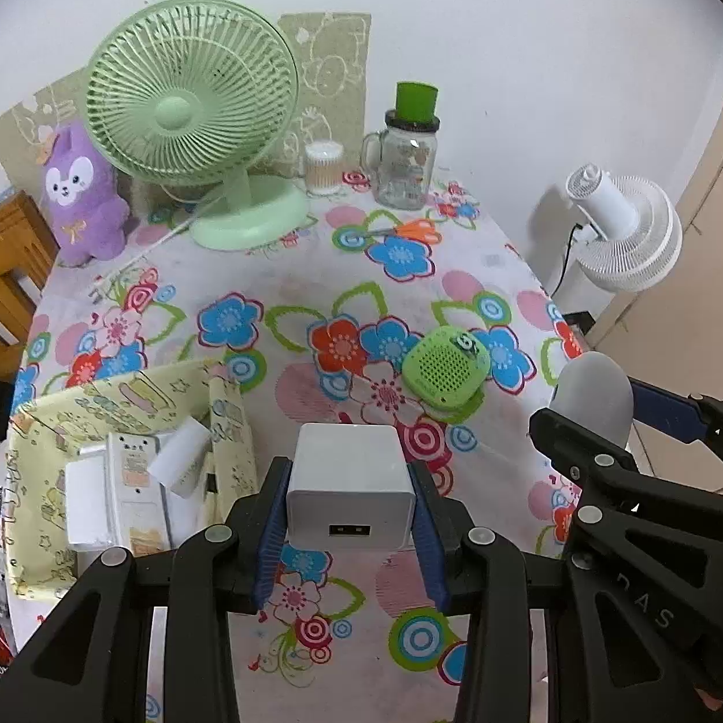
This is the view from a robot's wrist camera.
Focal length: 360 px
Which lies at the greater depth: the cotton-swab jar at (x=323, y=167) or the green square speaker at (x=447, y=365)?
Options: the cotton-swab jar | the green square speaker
the cotton-swab jar
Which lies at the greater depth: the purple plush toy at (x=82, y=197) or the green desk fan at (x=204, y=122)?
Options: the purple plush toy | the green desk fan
the purple plush toy
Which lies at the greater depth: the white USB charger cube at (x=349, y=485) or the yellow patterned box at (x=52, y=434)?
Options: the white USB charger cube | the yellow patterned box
the yellow patterned box
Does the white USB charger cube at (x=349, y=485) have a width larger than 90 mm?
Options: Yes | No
No
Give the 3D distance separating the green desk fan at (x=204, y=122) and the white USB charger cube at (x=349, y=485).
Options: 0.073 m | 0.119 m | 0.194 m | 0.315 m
0.315 m
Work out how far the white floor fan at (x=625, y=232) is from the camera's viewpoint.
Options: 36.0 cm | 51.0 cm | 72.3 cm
51.0 cm
